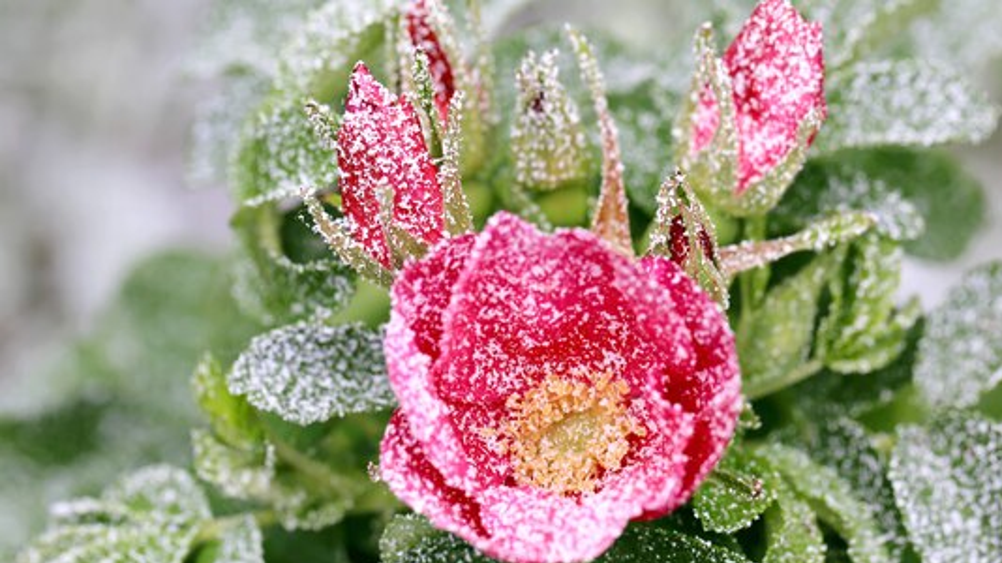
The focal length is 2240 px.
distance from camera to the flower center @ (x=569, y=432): 38.5 cm.
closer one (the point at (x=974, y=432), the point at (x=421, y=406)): The point at (x=421, y=406).
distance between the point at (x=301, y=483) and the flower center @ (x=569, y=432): 7.7 cm.
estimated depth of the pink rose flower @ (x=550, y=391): 38.9 cm.
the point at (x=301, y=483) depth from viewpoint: 44.0 cm.
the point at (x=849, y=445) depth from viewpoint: 43.9 cm.
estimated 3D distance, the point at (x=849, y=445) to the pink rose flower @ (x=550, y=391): 7.7 cm.
